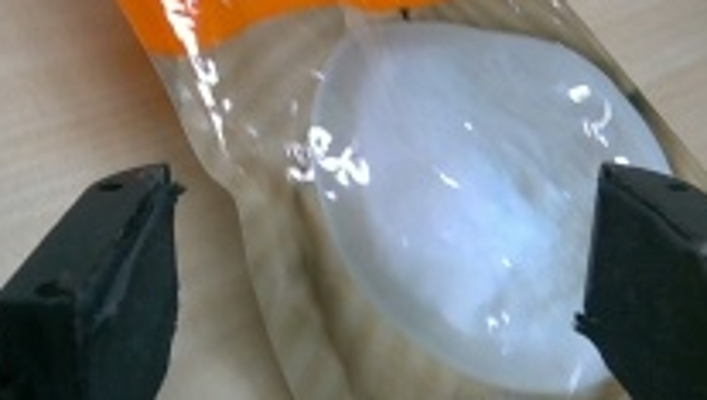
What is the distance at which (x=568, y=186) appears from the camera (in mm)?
173

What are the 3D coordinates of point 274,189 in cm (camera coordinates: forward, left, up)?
(13.3, 1.4, 0.2)

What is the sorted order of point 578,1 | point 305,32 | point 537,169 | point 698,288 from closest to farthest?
point 698,288 < point 305,32 < point 537,169 < point 578,1

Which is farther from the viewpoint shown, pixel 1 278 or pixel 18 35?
pixel 18 35

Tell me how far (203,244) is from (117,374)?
0.071 meters

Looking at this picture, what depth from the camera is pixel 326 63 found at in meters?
0.143

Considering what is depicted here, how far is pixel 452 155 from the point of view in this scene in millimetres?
157

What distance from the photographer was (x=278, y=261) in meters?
0.134

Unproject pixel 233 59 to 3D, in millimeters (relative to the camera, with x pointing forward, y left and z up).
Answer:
(137, 22, 26)

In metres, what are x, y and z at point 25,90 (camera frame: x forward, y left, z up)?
(0.141, 0.064, 0.021)

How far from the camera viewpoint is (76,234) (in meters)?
0.077

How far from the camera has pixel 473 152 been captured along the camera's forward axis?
0.528 feet

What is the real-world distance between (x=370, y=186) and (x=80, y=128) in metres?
0.058

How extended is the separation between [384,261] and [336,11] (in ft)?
0.170

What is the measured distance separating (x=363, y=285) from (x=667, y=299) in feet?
0.209

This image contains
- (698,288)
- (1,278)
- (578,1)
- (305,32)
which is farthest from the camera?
(578,1)

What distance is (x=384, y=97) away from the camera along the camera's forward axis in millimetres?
150

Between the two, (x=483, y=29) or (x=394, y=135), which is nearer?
(x=394, y=135)

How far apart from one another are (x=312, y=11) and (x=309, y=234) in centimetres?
4.5

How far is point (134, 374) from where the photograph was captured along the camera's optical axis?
0.257 feet

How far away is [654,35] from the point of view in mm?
259

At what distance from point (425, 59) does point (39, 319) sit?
0.391ft

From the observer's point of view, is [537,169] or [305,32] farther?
[537,169]
